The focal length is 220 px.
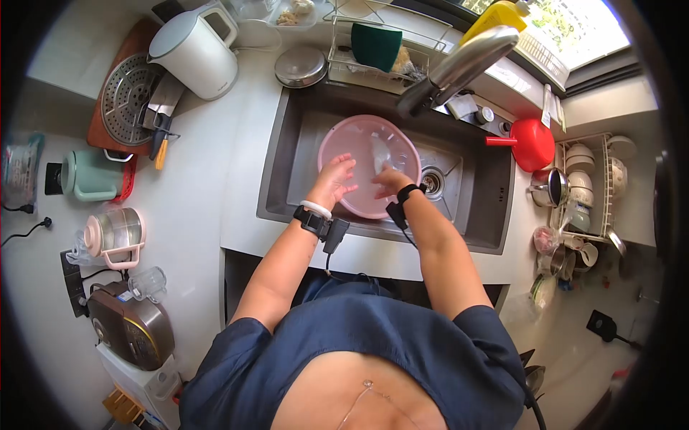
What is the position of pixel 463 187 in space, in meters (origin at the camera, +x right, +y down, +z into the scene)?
(0.491, -0.079, 0.744)

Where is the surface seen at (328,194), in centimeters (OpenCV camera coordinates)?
(-1.3, -2.7, 41.3)

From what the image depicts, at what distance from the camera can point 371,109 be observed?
619 mm

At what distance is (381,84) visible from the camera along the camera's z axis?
0.483m

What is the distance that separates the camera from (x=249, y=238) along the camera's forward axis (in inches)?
20.89

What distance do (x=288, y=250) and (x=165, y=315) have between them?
21.51 inches

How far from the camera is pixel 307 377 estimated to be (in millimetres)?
165

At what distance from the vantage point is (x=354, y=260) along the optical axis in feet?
1.774

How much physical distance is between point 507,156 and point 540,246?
0.344 meters

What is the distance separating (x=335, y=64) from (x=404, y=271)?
1.801 ft

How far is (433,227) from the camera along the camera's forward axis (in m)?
0.372

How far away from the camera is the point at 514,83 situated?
1.726 feet

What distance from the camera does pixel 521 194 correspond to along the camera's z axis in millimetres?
548

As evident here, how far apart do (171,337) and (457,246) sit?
0.833m

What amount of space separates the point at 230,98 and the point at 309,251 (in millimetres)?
465

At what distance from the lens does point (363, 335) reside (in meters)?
0.222

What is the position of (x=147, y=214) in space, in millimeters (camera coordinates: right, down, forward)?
(-628, 18, 537)

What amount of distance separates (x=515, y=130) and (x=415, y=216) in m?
0.501
